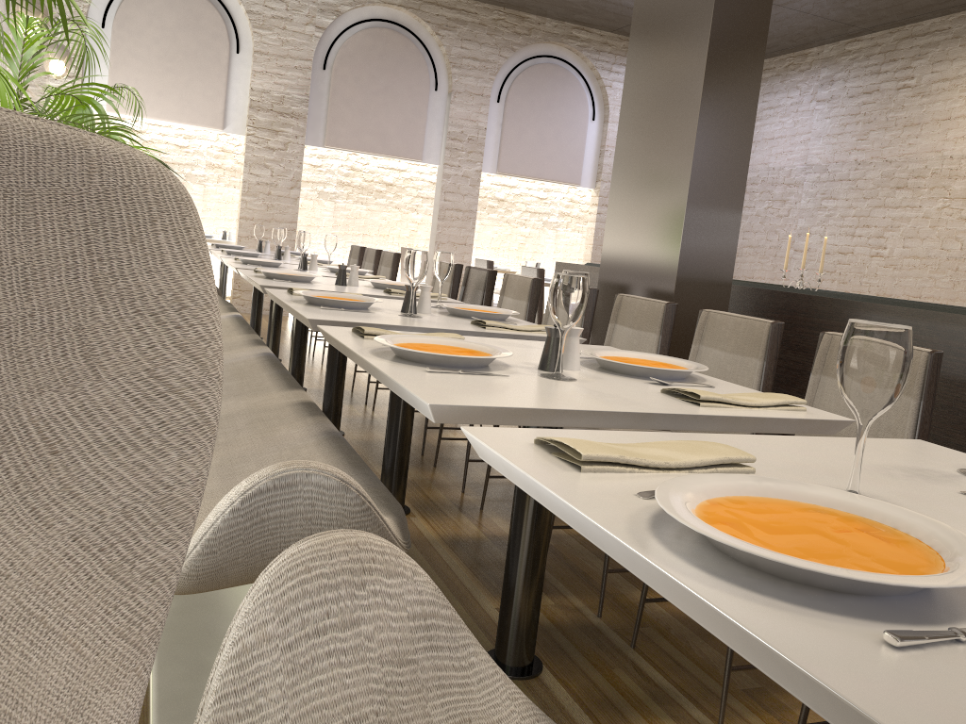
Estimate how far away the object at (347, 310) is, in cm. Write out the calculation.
Edges: (321, 308), (368, 310)
Real span ≈ 16.0 cm
Span in the image = √((368 - 321)² + (310 - 308)²) = 47 px
Focal length ≈ 840 px
Distance = focal length × real span / span in the image = 840 × 16.0 / 47 = 286.0 cm
